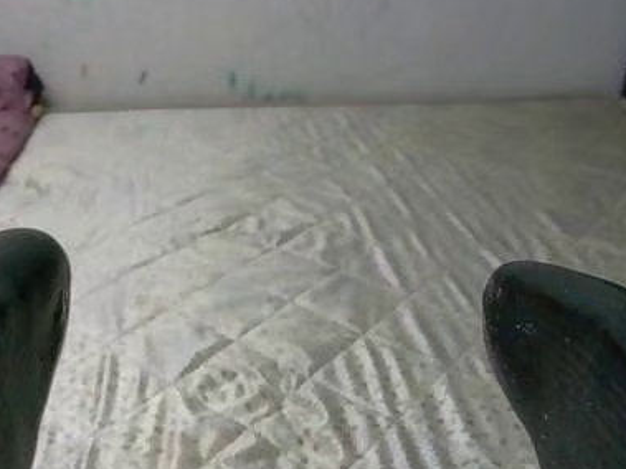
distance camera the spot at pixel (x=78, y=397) 621 mm
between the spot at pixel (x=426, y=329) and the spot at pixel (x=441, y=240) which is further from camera The spot at pixel (x=441, y=240)
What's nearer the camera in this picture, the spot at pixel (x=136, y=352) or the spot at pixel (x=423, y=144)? The spot at pixel (x=136, y=352)
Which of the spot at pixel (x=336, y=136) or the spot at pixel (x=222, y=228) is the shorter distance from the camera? The spot at pixel (x=222, y=228)
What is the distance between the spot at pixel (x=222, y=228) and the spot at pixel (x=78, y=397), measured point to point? 356 mm
